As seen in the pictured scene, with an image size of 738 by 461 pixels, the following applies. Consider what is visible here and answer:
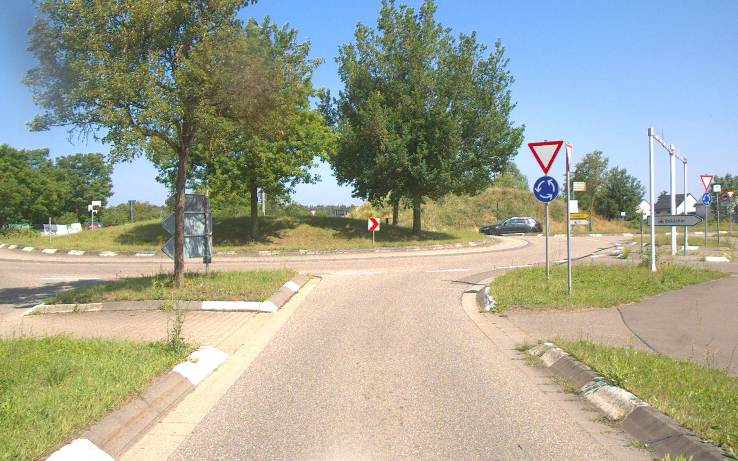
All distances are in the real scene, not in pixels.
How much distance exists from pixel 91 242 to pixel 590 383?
88.1ft

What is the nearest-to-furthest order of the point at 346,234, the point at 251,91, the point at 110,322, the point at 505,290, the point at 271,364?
the point at 271,364, the point at 110,322, the point at 251,91, the point at 505,290, the point at 346,234

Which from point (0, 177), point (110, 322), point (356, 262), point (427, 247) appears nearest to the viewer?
point (110, 322)

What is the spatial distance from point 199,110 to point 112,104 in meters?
1.35

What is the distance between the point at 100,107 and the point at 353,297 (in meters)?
6.11

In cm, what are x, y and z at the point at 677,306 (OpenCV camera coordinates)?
(584, 137, 1227)

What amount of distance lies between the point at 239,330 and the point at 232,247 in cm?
1619

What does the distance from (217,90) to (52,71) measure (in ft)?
9.47

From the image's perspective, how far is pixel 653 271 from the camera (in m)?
17.9

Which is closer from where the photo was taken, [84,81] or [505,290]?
[84,81]

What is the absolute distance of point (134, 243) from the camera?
91.5ft

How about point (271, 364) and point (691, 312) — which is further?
point (691, 312)

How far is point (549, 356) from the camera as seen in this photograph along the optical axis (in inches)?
294

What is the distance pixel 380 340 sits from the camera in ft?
28.4

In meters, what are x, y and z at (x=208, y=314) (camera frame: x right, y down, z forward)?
(-2.60, 1.30, 10.57)

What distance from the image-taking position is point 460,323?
401 inches

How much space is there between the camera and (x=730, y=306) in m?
12.2

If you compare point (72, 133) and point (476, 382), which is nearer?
point (476, 382)

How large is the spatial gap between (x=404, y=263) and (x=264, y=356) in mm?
14397

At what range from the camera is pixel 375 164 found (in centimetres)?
3012

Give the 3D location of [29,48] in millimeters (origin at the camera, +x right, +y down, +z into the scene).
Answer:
(-5841, -2986, 11219)

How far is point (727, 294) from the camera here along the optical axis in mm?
13780

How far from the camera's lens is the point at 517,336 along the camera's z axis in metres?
9.15
